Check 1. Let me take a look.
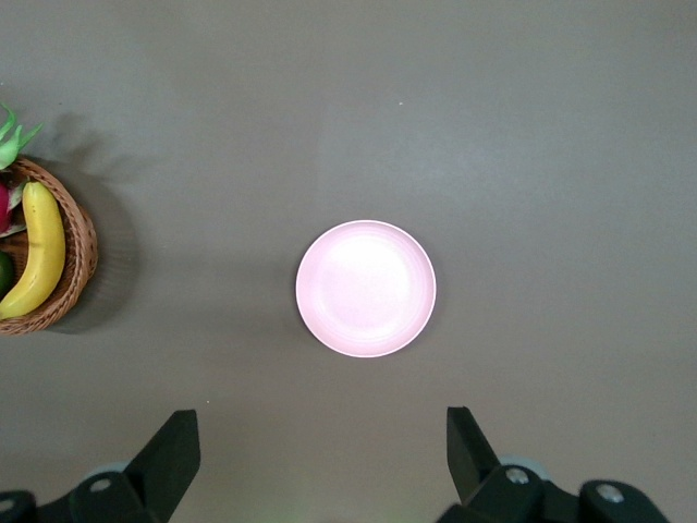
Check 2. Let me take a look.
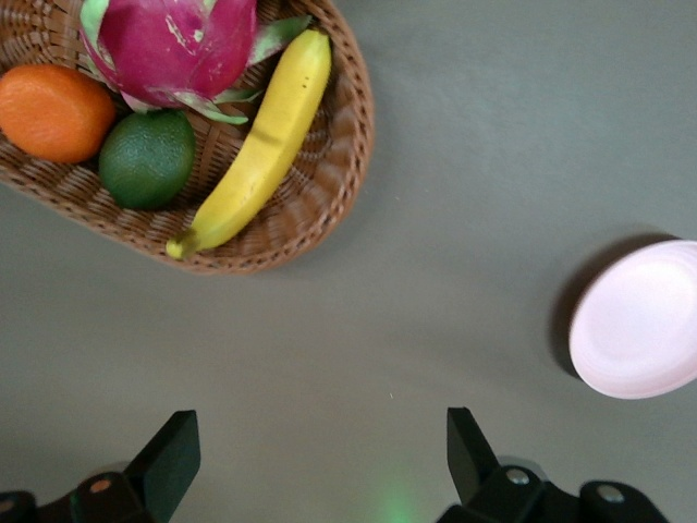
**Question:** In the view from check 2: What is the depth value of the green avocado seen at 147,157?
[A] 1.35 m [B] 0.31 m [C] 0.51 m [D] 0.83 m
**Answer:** B

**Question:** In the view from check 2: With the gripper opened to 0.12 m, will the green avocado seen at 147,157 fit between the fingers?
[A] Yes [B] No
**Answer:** A

